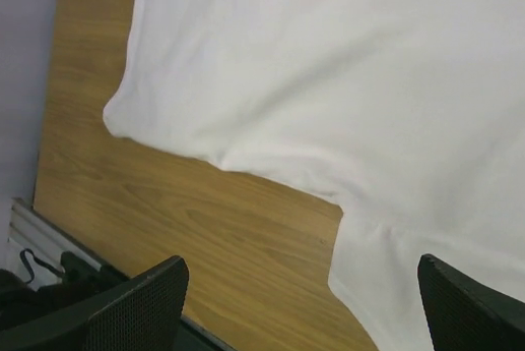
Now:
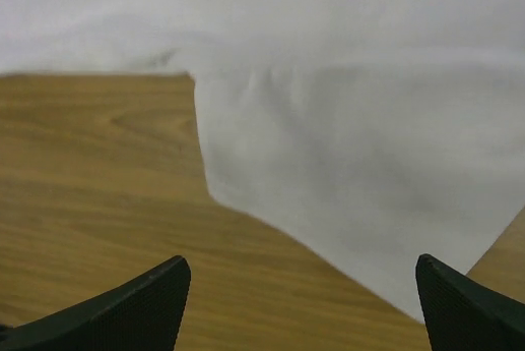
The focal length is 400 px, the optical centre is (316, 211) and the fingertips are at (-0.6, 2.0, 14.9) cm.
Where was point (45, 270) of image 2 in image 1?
[229, 277]
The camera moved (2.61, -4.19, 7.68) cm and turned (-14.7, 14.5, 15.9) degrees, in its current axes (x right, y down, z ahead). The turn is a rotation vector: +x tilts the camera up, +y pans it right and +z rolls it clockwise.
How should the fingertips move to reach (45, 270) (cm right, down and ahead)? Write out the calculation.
Same point in image 1: (229, 277)
Lens distortion: small
Corrected for the turn = (229, 277) rotated by (14.7, -14.5, -15.9) degrees = (127, 213)
Parallax in x = 127 - 45 = 82 px
Pixels from centre = 127 - 316 = -189 px
Depth = (focal length * move right - pixels from centre * move ahead) / parallax = (400 * 2.61 - (-189) * 7.68) / 82 = (1044 - (-1451.52)) / 82 = 2495.52 / 82 = 30.4 cm
Right of the camera: about -20.9 cm
Down from the camera: about 4.5 cm
Offset = (right, down, depth) - fingertips = (-20.9, 4.5, 30.4) - (-0.6, 2.0, 14.9) = (-20.3, 2.5, 15.5) cm
Between the fingers? no
